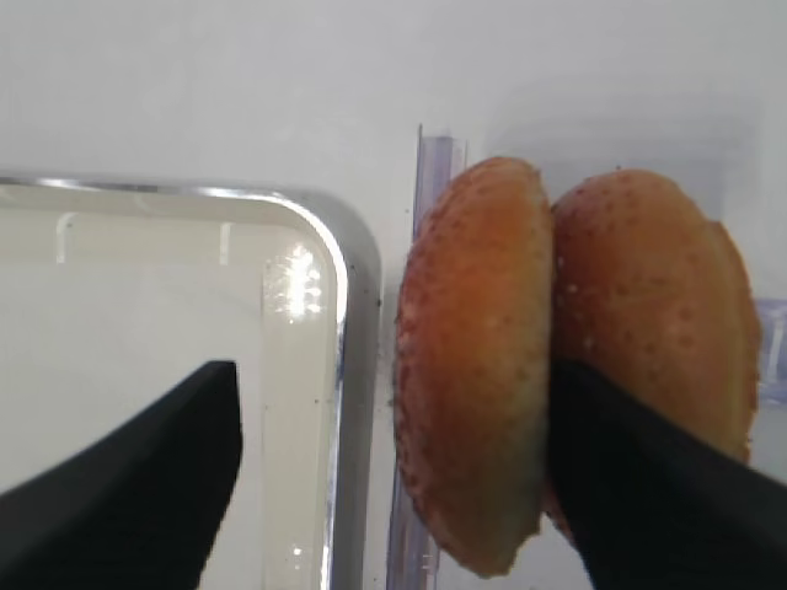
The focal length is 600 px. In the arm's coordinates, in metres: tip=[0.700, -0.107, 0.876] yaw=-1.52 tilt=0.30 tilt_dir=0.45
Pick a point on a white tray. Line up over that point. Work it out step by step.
White tray: at (327, 245)
Going straight down, the gripper lands at: (394, 399)
Offset right in the image ≈ -0.029 m
Offset up in the image ≈ 0.027 m
Image right, in the arm's axes = (cos(yaw), sin(yaw)) = (cos(-1.52), sin(-1.52)) = (0.051, -0.999)
Image up, in the arm's axes = (-sin(yaw), cos(yaw)) = (0.999, 0.051)
Move = offset right × image right + offset up × image up = -0.029 × (0.051, -0.999) + 0.027 × (0.999, 0.051) = (0.025, 0.030) m
Target = tip + move = (0.700, -0.107) + (0.025, 0.030) = (0.725, -0.077) m
Distance to move = √(0.025² + 0.030²) = 0.039 m
Lined up before moving (within 0.02 m)? 0.039 ≥ 0.02, so no
